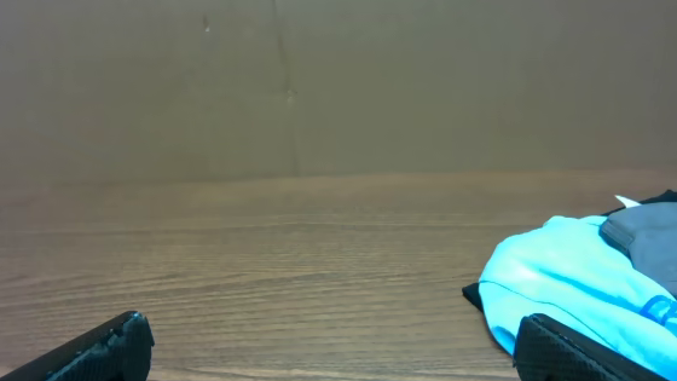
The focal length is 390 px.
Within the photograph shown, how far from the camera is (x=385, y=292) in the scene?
14.99 inches

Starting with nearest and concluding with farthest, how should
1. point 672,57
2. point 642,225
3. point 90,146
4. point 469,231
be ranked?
point 642,225, point 469,231, point 672,57, point 90,146

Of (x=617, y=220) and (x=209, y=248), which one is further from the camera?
(x=209, y=248)

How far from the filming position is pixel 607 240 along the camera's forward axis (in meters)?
0.380

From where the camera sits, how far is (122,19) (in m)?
0.539

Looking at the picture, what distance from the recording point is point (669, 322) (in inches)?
10.79

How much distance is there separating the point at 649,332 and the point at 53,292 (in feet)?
1.759

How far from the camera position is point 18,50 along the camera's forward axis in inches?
22.21

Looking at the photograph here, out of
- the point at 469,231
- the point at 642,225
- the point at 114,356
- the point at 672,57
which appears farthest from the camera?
the point at 672,57

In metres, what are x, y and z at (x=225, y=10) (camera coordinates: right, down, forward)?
(-0.154, -0.245, 0.527)

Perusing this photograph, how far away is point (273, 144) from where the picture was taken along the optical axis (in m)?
0.615

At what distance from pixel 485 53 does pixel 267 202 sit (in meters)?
0.366

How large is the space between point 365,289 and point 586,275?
0.190 m

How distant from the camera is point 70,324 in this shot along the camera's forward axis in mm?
366

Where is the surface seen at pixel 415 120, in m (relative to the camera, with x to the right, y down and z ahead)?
(0.113, -0.104, 0.582)

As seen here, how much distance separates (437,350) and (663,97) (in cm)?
50.5

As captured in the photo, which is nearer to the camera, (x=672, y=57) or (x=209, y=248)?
(x=209, y=248)

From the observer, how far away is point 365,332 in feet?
1.109

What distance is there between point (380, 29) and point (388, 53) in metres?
0.034

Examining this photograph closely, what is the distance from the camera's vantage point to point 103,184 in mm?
667

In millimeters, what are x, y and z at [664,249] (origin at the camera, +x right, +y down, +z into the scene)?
(279, 51, 337)

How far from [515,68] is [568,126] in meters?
0.122

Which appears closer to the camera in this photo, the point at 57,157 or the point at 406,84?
the point at 406,84
